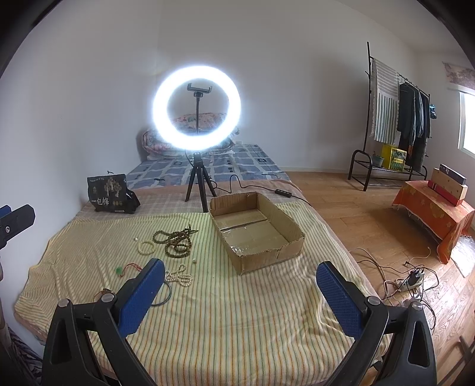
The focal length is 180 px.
the black tripod at x=198, y=170 depth (from camera): 0.593 m
the cardboard box at x=259, y=236 distance from lens: 0.486 m
estimated width of the cardboard box at x=259, y=236: 0.188 m
the black tripod at x=198, y=170 distance from the cardboard box at x=259, y=236: 0.296 m
